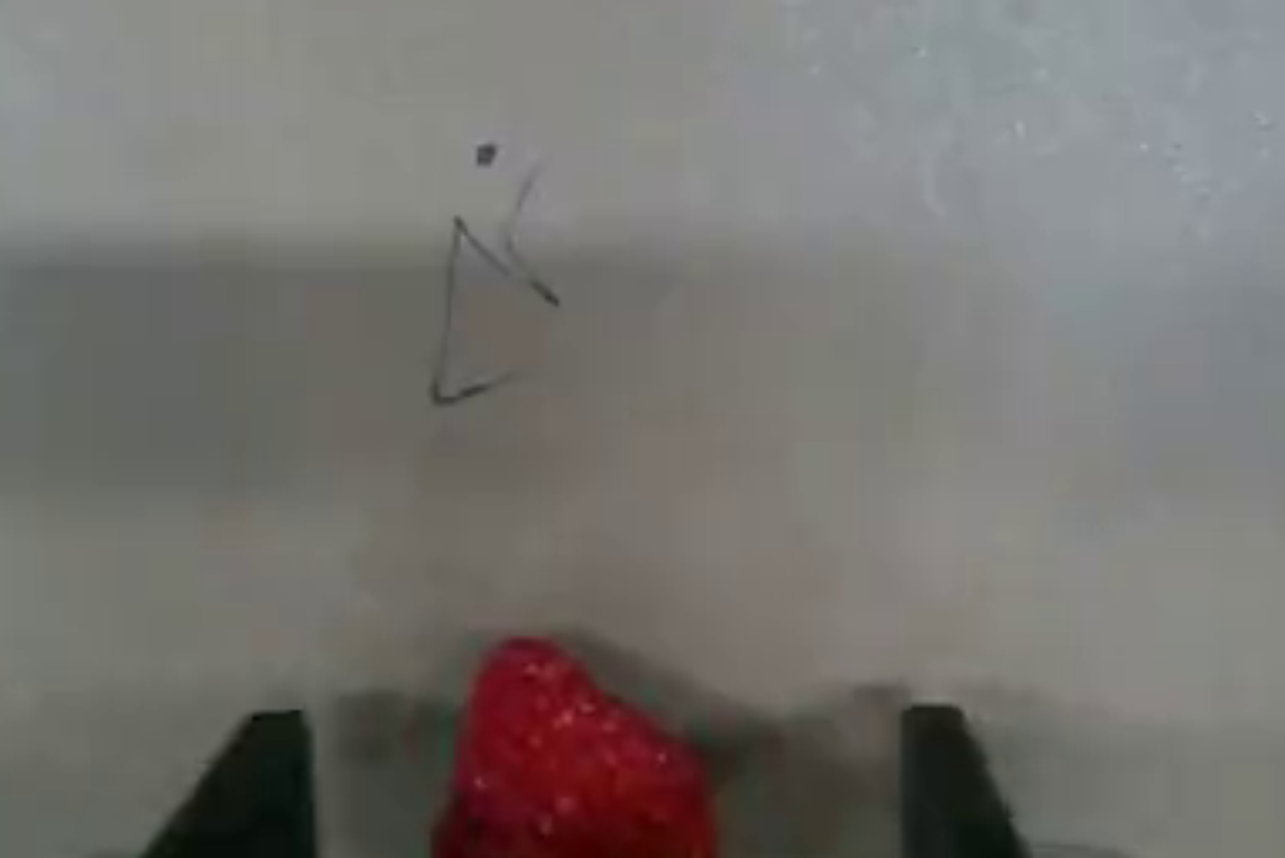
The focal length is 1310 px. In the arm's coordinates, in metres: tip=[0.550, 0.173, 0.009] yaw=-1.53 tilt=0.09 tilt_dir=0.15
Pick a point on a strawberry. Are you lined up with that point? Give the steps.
Strawberry: pixel (573, 852)
Where the gripper would land: (615, 741)
Offset right in the image ≈ -0.003 m
Offset up in the image ≈ -0.004 m
Image right, in the arm's axes = (cos(yaw), sin(yaw)) = (cos(-1.53), sin(-1.53)) = (0.041, -0.999)
Image up, in the arm's axes = (-sin(yaw), cos(yaw)) = (0.999, 0.041)
Move = offset right · image right + offset up · image up = -0.003 · (0.041, -0.999) + (-0.004) · (0.999, 0.041) = (-0.004, 0.003) m
Goal = tip + move = (0.550, 0.173) + (-0.004, 0.003) = (0.546, 0.176) m
Length of the move = √((-0.004)² + 0.003²) = 0.005 m
Lined up (within 0.02 m)? 0.005 < 0.02, so yes
